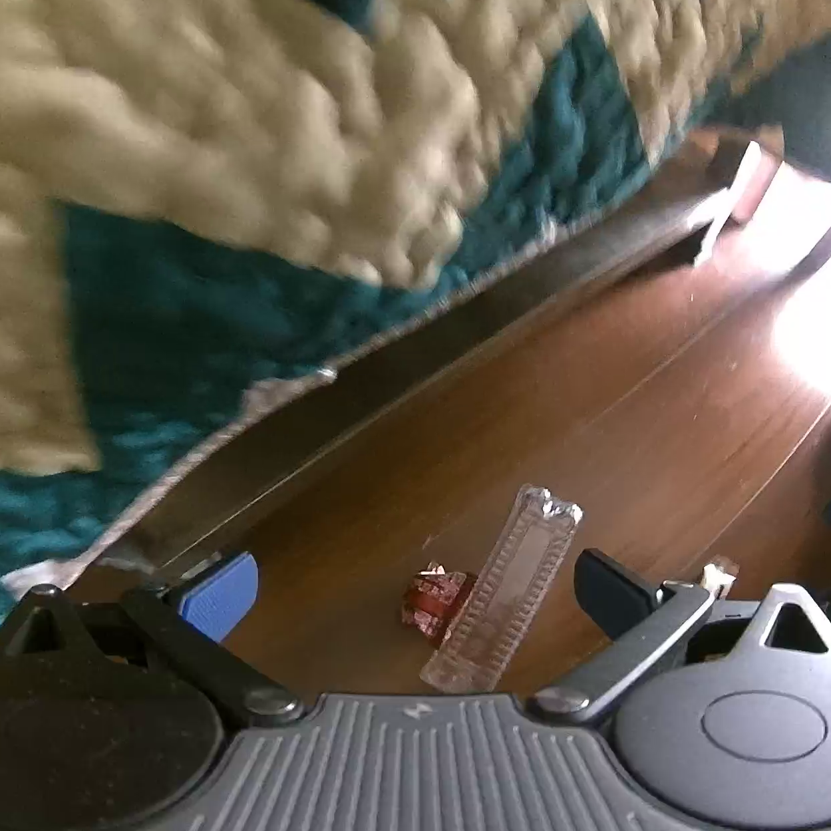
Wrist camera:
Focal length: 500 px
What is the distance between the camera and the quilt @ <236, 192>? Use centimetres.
9.8

